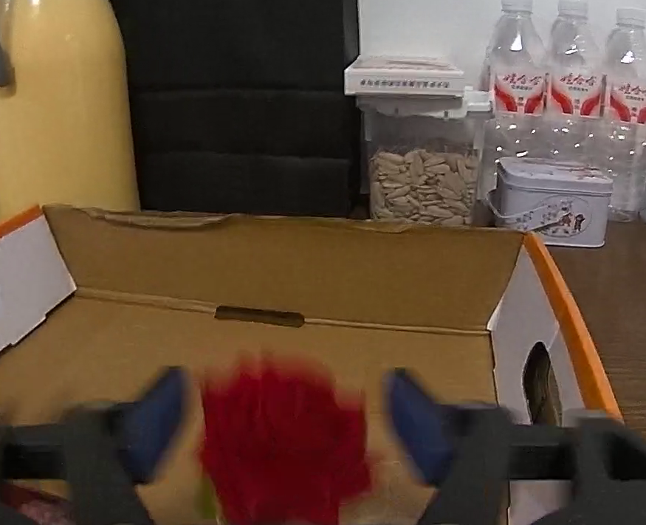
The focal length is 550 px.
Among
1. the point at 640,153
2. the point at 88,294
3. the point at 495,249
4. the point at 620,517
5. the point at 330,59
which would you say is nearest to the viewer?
the point at 620,517

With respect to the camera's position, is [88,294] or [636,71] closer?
[88,294]

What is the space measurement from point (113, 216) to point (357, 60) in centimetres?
29.3

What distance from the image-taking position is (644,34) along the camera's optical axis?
0.497m

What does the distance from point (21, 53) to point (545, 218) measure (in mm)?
462

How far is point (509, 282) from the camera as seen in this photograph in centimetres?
31.5

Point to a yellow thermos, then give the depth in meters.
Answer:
(57, 85), 0.381 meters

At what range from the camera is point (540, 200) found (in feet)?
1.511

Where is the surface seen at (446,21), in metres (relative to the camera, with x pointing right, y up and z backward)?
(0.135, 0.257, -0.539)

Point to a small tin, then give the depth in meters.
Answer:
[552, 201], 0.458 meters

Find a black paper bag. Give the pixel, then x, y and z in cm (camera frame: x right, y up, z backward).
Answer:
(232,49), at (-8.3, 20.0, -48.2)

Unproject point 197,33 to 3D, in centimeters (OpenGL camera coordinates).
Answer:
(-11.9, 22.0, -48.5)

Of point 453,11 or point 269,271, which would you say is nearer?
point 269,271

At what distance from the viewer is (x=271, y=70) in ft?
1.576

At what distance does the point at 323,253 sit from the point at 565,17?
39.2 cm

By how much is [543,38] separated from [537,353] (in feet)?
1.382

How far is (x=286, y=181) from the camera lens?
514 millimetres

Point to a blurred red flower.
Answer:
[284, 443]

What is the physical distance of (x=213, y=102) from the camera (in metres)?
0.502

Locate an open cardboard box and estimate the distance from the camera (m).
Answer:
(287, 278), 0.342 m

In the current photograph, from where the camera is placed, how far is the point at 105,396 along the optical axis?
0.905 ft

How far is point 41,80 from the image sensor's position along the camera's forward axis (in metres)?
0.373
